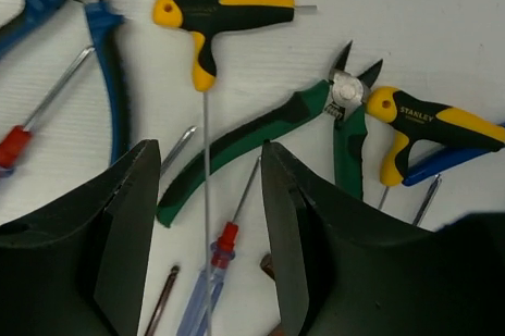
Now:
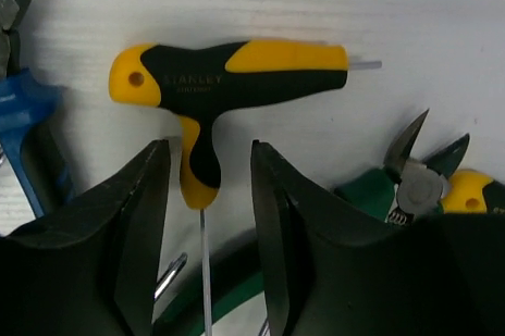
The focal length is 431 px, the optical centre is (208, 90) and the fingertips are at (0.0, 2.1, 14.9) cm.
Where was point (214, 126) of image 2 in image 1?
[212, 40]
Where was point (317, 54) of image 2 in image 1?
out of view
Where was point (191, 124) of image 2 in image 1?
[199, 36]
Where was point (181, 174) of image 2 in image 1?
[192, 68]
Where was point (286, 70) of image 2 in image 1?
[254, 5]
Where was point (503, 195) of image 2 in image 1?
[407, 99]
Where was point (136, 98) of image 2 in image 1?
[168, 20]
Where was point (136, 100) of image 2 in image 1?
[167, 21]
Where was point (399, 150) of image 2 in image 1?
[334, 65]
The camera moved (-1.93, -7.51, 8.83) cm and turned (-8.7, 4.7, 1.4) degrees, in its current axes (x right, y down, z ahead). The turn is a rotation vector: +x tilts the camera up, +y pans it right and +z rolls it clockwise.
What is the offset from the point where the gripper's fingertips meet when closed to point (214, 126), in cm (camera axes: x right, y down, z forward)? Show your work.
Match in image 1: (212, 40)
Lens distortion: small
Corrected for the turn = (212, 40) rotated by (8.7, -4.7, -1.4) degrees = (174, -28)
Disparity in y = -28 − 126 = -154 px
Pixels from centre = -28 − 90 = -118 px
Depth = (focal length × move down − pixels from centre × move ahead) ÷ disparity = (431 × (-7.51) − (-118) × 8.83) ÷ (-154) = (-3236.81 − (-1041.94)) ÷ (-154) = -2194.87 ÷ (-154) = 14.3 cm
Right of the camera = (x − centre x) × depth ÷ focal length = (214 − 208) × 14.3 ÷ 431 = 0.2 cm
Down from the camera = (y − centre y) × depth ÷ focal length = (126 − 90) × 14.3 ÷ 431 = 1.2 cm
Offset = (right, down, depth) − fingertips = (0.2, 1.2, 14.3) − (0.0, 2.1, 14.9) = (0.2, -0.9, -0.6) cm
Is that point where the fingertips would close? maybe
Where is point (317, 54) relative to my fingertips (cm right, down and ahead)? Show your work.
Match in image 1: out of view, so can't triangulate
Depth ≈ 13.4 cm
Right of the camera = (x − centre x) × depth ÷ focal length = (317 − 208) × 13.4 ÷ 431 = 3.4 cm
Down from the camera = (y − centre y) × depth ÷ focal length = (54 − 90) × 13.4 ÷ 431 = -1.1 cm
Offset = (right, down, depth) − fingertips = (3.4, -1.1, 13.4) − (0.0, 2.1, 14.9) = (3.4, -3.2, -1.5) cm
Is that point where the fingertips would close? no
